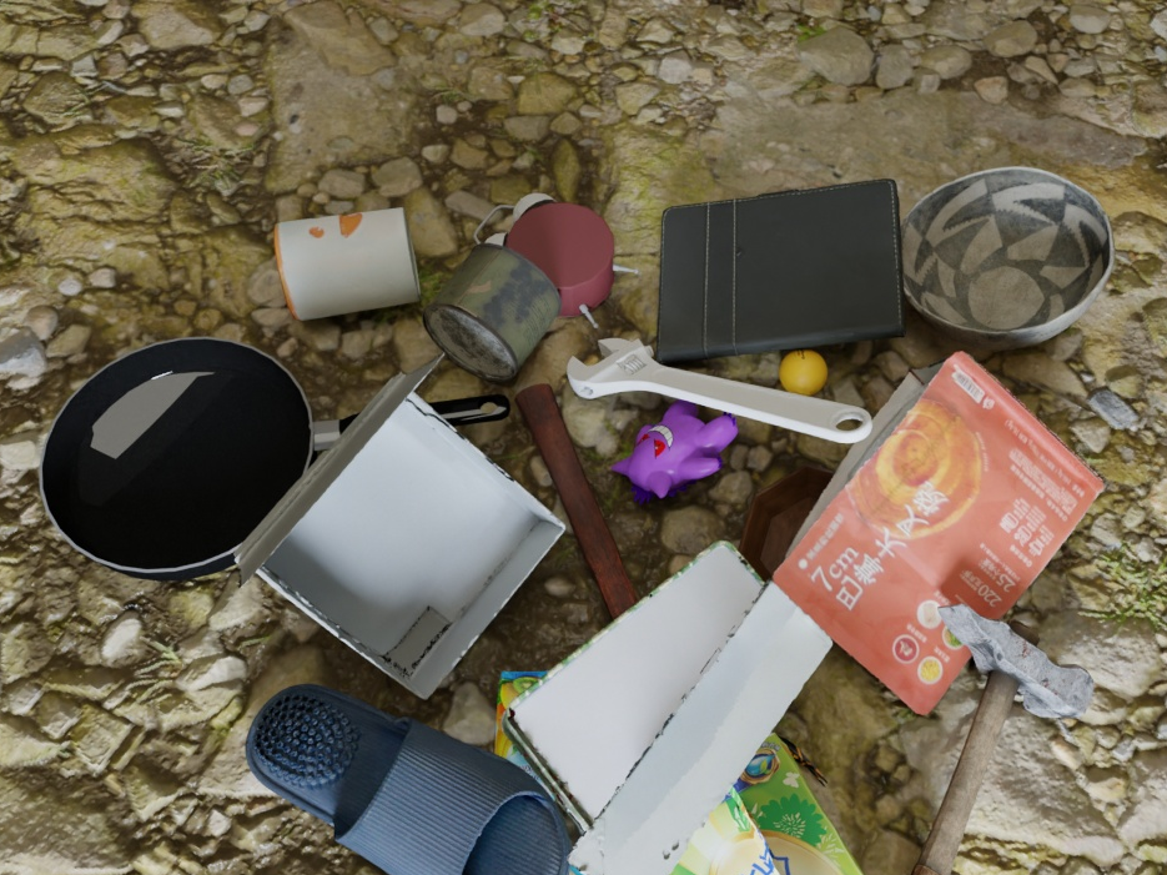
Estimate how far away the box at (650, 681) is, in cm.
79.1
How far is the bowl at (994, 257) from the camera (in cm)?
97.8
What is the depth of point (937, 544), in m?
0.806
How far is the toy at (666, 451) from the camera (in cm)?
90.4
